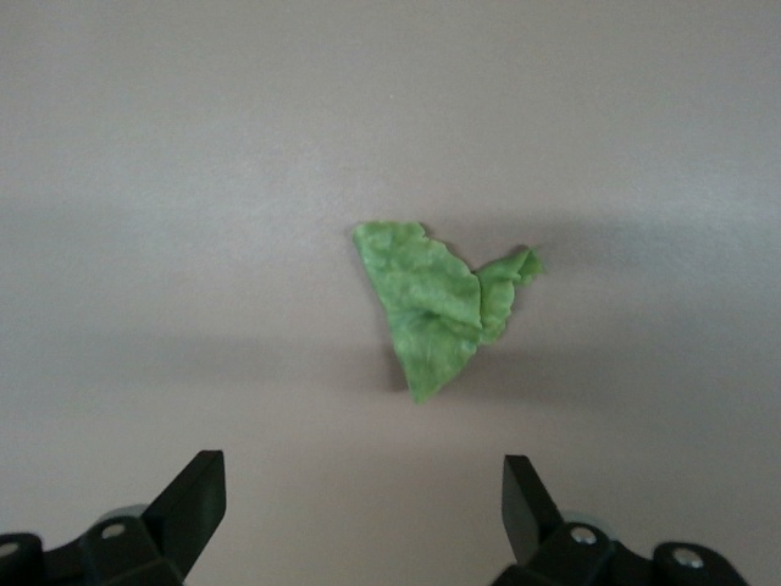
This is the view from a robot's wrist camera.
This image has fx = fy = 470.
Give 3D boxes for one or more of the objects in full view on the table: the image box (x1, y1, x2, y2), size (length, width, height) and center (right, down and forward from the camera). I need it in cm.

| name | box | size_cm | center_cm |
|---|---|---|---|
| green lettuce leaf | [353, 222, 543, 403] | [11.5, 10.4, 1.8] | [4.4, -0.2, 29.8] |

